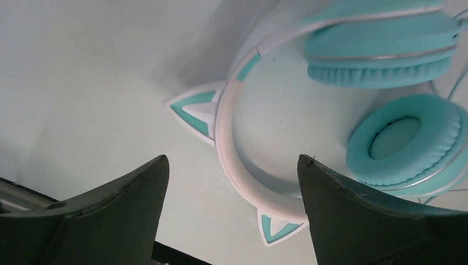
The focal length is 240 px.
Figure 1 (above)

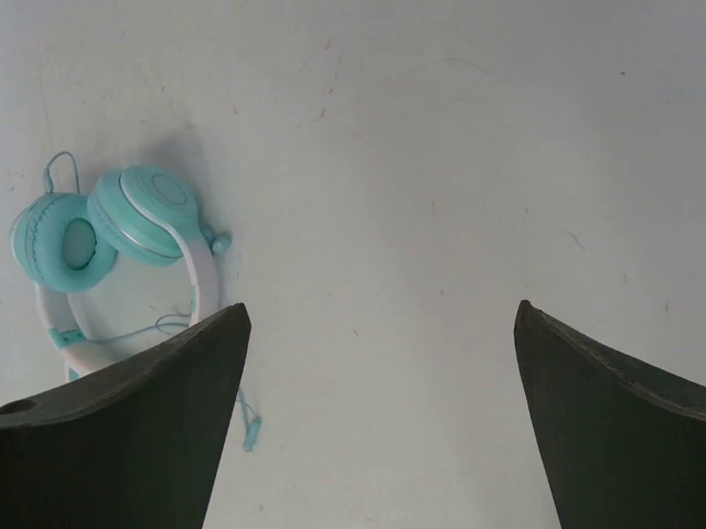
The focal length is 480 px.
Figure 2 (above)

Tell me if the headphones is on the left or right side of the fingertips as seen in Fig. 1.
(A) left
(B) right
B

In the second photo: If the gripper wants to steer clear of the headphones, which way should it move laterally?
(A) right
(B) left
A

